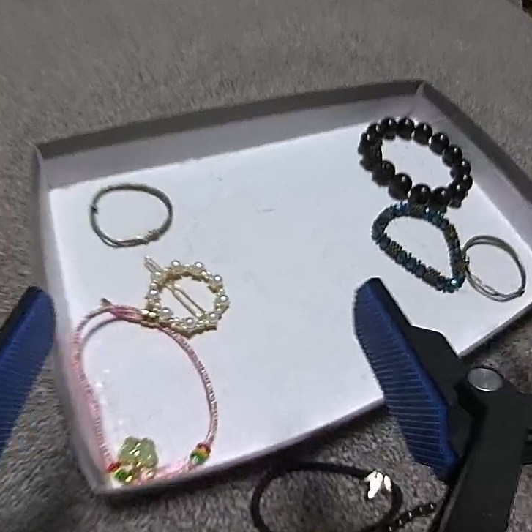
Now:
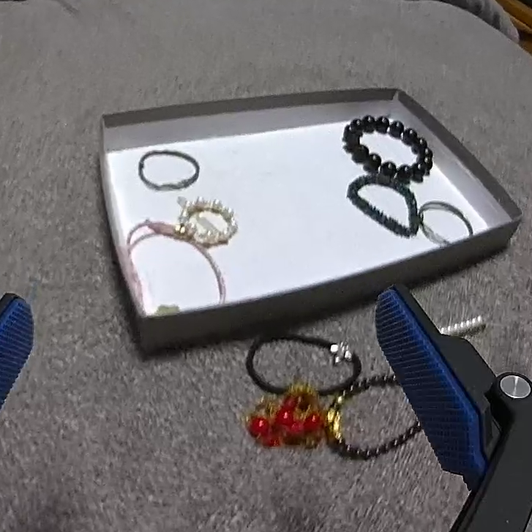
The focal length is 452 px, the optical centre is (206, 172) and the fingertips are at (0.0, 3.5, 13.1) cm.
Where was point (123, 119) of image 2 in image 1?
[67, 146]
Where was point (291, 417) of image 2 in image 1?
out of view
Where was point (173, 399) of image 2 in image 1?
out of view
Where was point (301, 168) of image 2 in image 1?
[309, 197]
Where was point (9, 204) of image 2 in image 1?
out of view
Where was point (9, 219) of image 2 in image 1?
out of view
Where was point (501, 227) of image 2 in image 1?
out of view
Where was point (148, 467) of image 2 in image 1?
out of view
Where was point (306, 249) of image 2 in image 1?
[325, 327]
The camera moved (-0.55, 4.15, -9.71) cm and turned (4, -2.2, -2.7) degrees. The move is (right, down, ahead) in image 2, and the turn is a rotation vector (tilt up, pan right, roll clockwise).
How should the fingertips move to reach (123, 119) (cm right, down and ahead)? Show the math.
In image 1: (67, 146)
Lens distortion: small
Corrected for the turn = (67, 146) rotated by (-4, 2.2, 2.7) degrees = (87, 172)
Shift in y = 172 - 119 = 53 px
Pixels from centre = 172 - 172 = 0 px
Depth = (focal length × move down - pixels from centre × move ahead) / shift = (452 × 4.15 - 0 × (-9.71)) / 53 = (1875.8 - 0) / 53 = 1875.8 / 53 = 35.4 cm
Right of the camera = (x - centre x) × depth / focal length = (123 - 206) × 35.4 / 452 = -6.5 cm
Down from the camera = (y - centre y) × depth / focal length = (119 - 172) × 35.4 / 452 = -4.2 cm
Offset = (right, down, depth) - fingertips = (-6.5, -4.2, 35.4) - (0.0, 3.5, 13.1) = (-6.5, -7.7, 22.3) cm
Between the fingers? no
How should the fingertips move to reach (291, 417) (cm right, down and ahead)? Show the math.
In image 1: out of view, so can't triangulate
Depth by eye ≈ 19.3 cm
Right of the camera ≈ 4.1 cm
Down from the camera ≈ 11.9 cm
Offset = (right, down, depth) - fingertips = (4.1, 11.9, 19.3) - (0.0, 3.5, 13.1) = (4.1, 8.4, 6.2) cm
Between the fingers? no
